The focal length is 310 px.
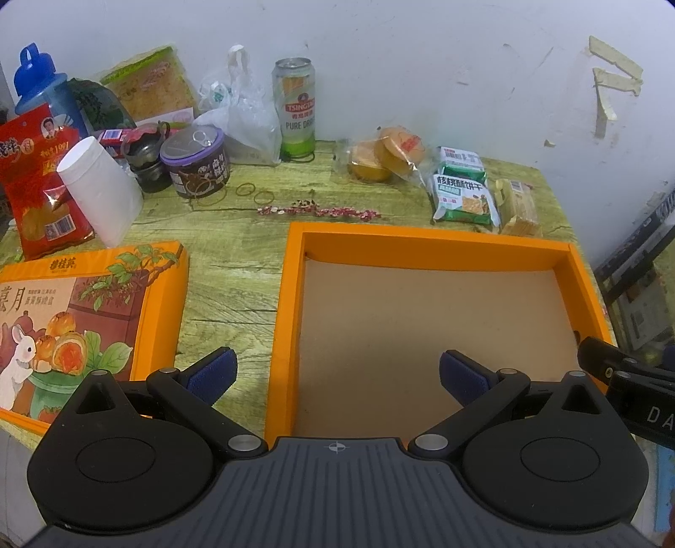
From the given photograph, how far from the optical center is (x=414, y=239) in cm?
35.3

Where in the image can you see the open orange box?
[430, 240]

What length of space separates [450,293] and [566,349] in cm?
18.4

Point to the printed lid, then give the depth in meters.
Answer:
[84,324], 0.289 meters

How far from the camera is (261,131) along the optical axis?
42.6 centimetres

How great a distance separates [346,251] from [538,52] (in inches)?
19.01

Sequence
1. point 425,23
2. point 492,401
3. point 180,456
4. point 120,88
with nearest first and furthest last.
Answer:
point 180,456
point 492,401
point 425,23
point 120,88

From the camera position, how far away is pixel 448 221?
433mm

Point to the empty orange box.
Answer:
(287,320)

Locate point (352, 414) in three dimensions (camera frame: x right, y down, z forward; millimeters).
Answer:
(15, 130, 294)

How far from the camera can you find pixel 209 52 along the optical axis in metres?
0.386

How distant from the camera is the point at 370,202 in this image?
451mm

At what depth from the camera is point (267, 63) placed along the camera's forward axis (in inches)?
16.27

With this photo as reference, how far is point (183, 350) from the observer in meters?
0.321

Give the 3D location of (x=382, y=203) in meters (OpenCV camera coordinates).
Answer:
(0.065, -0.113, 0.450)

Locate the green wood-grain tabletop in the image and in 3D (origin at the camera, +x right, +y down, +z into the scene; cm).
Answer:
(236, 295), at (-12.0, 1.6, 36.3)

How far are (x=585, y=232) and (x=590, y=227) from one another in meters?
0.023

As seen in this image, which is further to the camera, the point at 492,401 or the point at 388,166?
the point at 388,166

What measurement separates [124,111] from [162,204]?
0.212m

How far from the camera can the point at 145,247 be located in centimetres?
35.4

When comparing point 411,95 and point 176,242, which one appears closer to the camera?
point 176,242

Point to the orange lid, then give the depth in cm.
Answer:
[105,303], 30.5 cm
